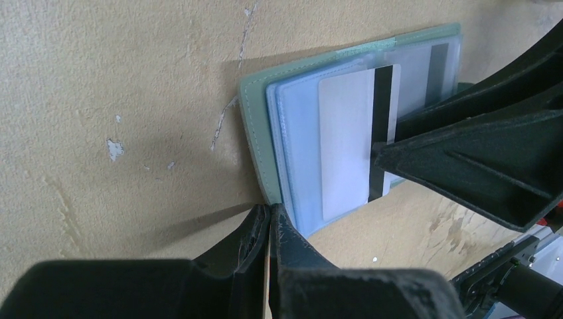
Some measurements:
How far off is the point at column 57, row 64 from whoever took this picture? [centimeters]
Somewhere near 9.5 centimeters.
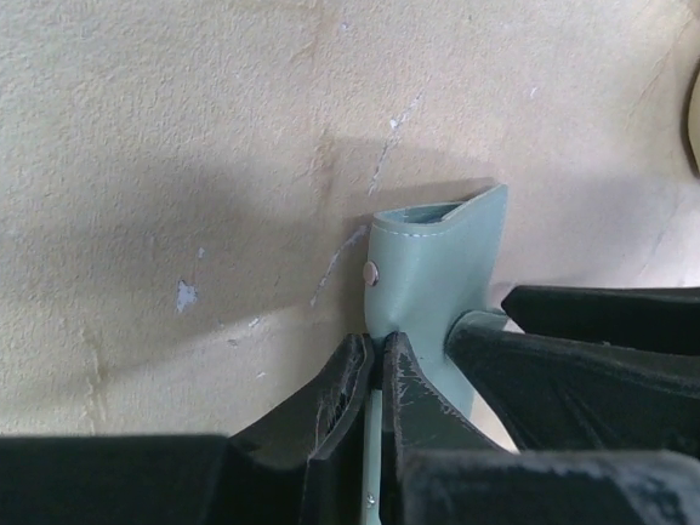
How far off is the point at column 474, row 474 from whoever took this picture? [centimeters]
Somewhere near 3.1 centimeters.
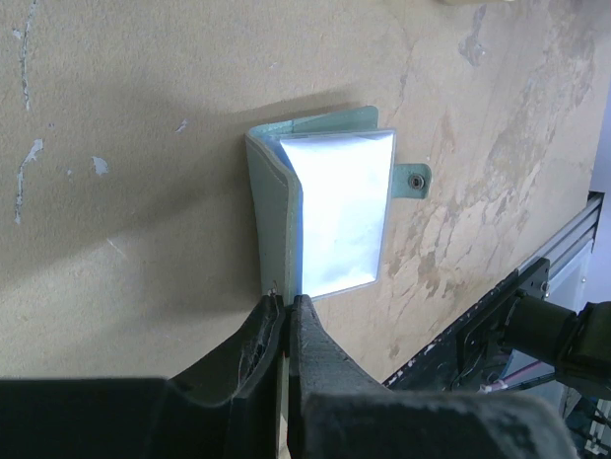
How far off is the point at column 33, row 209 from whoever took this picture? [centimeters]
Somewhere near 15.1 centimeters.
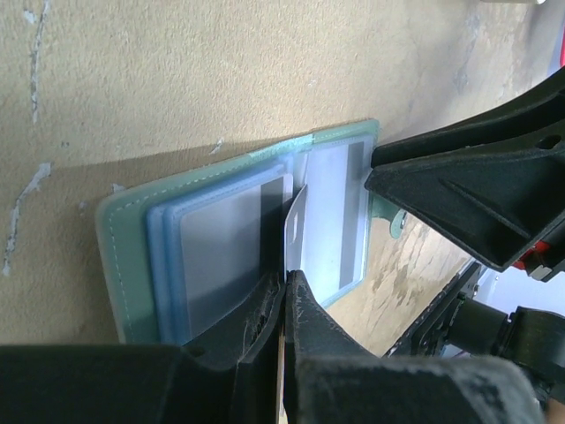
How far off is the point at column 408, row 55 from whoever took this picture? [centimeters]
Somewhere near 21.6 centimeters.
